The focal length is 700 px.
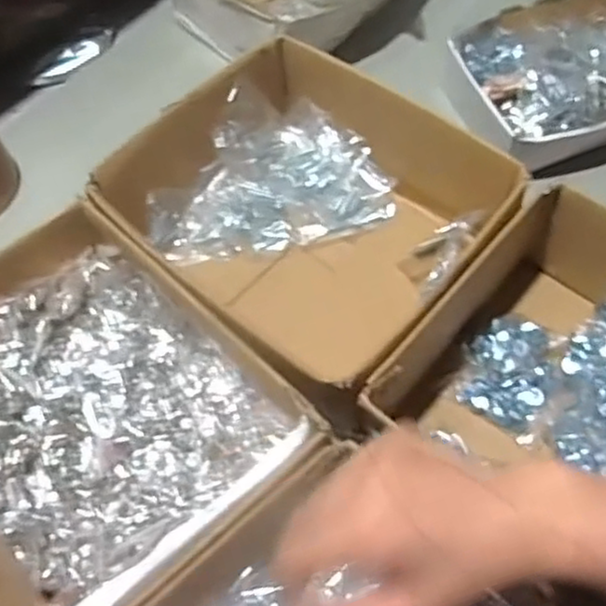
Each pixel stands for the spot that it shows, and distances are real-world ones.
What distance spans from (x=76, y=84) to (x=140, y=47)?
0.093 m

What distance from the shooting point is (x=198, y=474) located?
1.885ft

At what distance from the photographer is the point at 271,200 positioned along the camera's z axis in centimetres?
71.2

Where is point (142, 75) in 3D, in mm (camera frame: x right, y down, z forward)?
(-205, -291, 914)

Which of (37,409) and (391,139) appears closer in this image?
(37,409)

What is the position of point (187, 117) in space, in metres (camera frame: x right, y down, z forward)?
(-0.110, -0.178, 0.683)

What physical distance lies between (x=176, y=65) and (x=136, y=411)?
507 millimetres

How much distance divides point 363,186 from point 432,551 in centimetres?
48.6

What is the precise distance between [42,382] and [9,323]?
0.061m

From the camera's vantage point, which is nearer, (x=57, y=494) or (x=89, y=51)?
(x=57, y=494)

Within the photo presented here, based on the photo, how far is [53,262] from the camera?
64.3 centimetres

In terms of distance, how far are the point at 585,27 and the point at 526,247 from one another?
0.316m

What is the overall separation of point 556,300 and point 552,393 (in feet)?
0.328

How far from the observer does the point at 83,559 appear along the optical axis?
0.559 m

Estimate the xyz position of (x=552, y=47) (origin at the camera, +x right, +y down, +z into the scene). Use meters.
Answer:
(0.276, -0.283, 0.765)

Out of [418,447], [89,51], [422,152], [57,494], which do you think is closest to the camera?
[418,447]

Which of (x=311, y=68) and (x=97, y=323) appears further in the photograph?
(x=311, y=68)

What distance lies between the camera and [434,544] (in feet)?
1.007

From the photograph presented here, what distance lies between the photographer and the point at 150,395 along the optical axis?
2.022 feet

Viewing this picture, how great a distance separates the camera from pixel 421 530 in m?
0.309

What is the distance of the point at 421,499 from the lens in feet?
1.038

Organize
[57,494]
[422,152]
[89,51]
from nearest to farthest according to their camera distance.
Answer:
[57,494] < [422,152] < [89,51]

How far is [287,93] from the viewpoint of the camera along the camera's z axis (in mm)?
750
